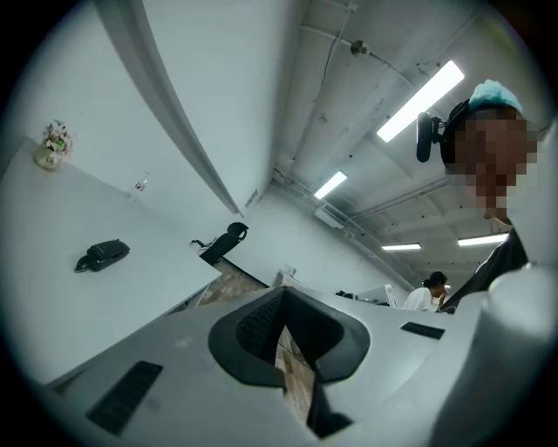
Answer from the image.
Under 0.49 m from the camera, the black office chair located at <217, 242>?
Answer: no
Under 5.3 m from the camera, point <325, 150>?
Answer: yes
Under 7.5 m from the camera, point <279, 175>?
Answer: yes
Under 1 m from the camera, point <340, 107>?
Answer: no
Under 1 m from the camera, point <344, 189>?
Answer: no
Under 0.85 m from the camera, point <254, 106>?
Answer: no
